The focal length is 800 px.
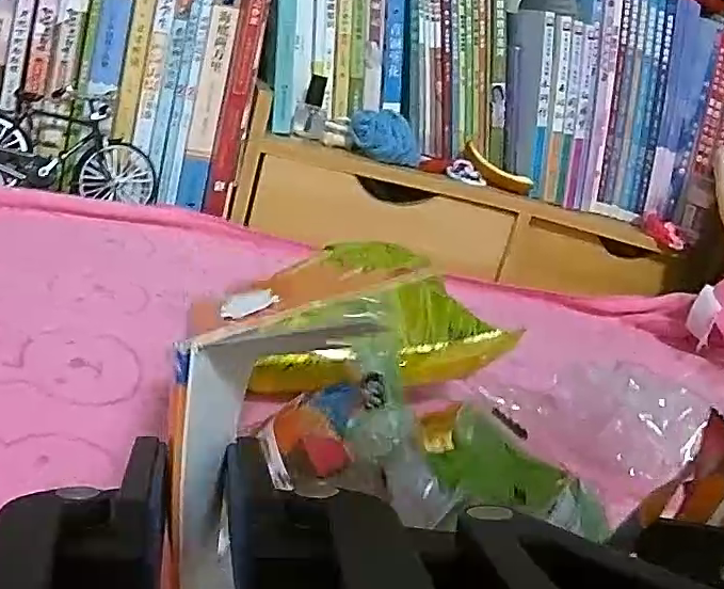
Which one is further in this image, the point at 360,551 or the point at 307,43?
the point at 307,43

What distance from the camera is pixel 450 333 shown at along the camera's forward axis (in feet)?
1.29

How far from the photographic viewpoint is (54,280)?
459 millimetres

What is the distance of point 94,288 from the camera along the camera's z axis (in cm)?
46.8

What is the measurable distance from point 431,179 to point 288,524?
0.61 metres

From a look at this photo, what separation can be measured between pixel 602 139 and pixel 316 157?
0.28 metres

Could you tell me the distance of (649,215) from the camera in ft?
2.55

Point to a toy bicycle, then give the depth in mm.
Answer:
(53, 147), 621 mm

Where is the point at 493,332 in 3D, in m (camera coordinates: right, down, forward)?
(0.066, 0.019, 0.396)

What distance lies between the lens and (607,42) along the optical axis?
707 millimetres

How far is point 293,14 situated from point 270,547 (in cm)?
63.1

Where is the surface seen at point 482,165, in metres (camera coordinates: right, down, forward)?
(0.114, -0.118, 0.731)

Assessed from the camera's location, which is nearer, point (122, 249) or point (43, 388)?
point (43, 388)

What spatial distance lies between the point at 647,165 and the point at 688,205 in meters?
0.06

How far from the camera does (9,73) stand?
0.60 m

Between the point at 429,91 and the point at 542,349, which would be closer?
the point at 542,349

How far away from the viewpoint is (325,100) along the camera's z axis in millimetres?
700

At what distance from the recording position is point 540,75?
705 millimetres
